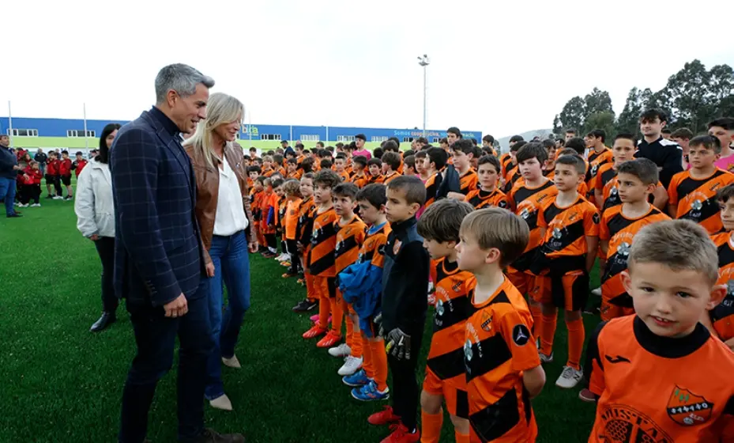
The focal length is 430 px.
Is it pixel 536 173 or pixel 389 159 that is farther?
pixel 389 159

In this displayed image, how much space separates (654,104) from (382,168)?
35662 mm

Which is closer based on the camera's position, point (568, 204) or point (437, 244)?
point (437, 244)

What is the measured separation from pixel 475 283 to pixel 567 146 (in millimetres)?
5873

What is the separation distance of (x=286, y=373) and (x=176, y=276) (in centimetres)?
172

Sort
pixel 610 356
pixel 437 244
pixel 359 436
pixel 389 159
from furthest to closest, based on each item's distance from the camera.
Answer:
pixel 389 159 > pixel 359 436 > pixel 437 244 > pixel 610 356

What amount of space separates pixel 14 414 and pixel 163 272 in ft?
6.66

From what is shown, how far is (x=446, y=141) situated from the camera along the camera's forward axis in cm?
986

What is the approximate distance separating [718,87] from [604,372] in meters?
41.7

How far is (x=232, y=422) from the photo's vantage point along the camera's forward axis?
294cm

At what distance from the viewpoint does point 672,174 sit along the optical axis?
5.08m

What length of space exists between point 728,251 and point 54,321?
5.94m

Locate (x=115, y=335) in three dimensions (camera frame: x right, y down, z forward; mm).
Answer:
(-2536, 1152, 4340)

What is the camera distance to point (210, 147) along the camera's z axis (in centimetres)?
278

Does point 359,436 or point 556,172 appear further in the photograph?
point 556,172

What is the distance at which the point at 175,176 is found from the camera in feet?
7.21

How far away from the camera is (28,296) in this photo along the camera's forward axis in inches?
216

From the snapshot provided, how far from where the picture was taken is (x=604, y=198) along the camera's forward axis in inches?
201

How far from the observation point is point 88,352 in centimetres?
397

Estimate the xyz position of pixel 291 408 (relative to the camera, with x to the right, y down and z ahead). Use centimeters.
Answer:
(-55, 135, 310)

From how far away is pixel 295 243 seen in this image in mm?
5684

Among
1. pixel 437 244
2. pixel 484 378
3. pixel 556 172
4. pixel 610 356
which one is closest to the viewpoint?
pixel 610 356

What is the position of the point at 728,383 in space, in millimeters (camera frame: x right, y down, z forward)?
(1067, 476, 1268)
